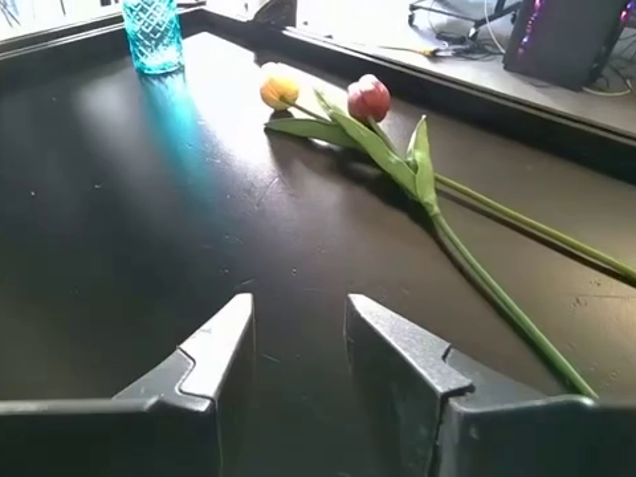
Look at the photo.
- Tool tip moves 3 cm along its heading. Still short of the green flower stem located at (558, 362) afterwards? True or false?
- true
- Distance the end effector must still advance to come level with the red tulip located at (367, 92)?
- roughly 26.0 cm
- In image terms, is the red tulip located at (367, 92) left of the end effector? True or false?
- false
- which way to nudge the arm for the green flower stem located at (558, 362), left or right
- right
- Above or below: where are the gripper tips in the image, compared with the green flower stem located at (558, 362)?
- above
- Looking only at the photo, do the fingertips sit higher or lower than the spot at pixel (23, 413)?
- higher
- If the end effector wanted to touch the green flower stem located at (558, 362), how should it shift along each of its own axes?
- 11.8 cm right, 6.3 cm down, 6.2 cm forward
